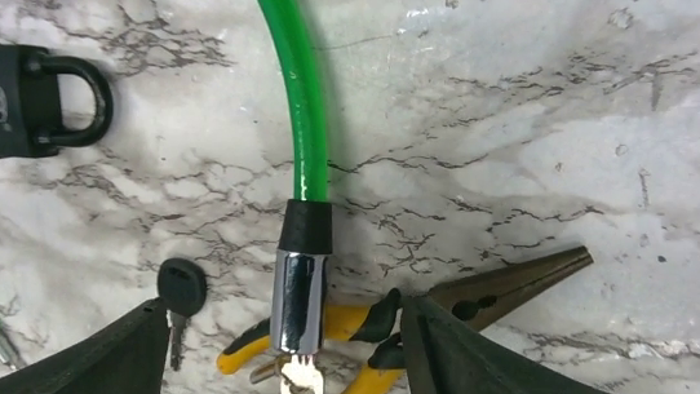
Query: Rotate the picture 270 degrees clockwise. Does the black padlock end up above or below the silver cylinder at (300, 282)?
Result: Below.
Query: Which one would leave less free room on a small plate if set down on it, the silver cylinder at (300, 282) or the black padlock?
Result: The black padlock.
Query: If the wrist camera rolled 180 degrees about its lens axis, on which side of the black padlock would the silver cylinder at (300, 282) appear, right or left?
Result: Left.
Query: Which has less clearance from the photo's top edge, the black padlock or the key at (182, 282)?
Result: The black padlock.
